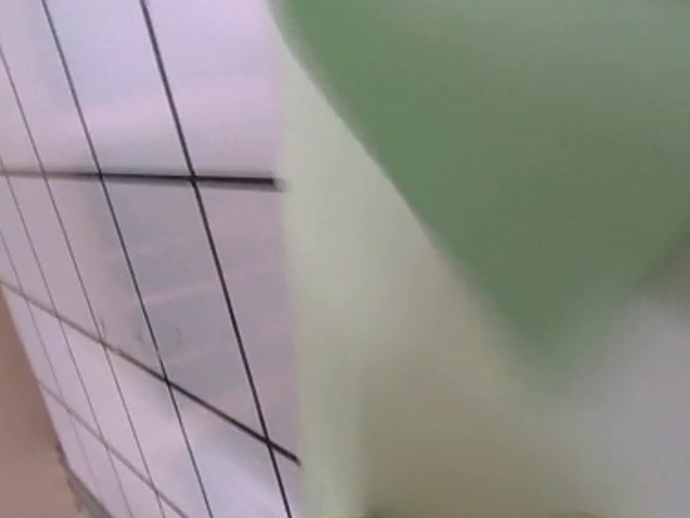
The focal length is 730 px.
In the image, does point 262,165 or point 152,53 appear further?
point 152,53

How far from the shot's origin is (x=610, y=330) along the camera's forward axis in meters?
0.119

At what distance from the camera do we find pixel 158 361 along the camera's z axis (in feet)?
1.169

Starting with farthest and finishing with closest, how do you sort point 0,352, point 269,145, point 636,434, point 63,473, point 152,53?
point 63,473 → point 0,352 → point 152,53 → point 269,145 → point 636,434

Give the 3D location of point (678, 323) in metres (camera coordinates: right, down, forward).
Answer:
(0.053, 0.010, 0.108)

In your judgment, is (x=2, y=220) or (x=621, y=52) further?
(x=2, y=220)

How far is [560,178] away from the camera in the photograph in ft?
0.346

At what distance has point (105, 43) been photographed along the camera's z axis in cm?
27.3

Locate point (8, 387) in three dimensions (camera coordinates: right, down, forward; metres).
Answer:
(-0.326, 0.126, 0.742)

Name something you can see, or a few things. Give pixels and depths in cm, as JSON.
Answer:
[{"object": "paper", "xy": [582, 151], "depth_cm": 10.2}]

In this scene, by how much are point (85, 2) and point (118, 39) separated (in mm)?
25

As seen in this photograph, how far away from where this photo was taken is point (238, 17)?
0.190 meters

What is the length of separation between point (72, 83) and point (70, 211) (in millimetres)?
94

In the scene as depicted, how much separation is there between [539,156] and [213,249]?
0.166 metres

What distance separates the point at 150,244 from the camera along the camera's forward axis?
1.003 feet

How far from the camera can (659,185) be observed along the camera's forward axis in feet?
0.322

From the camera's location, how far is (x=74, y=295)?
0.455 meters

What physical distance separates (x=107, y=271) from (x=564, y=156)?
0.310m
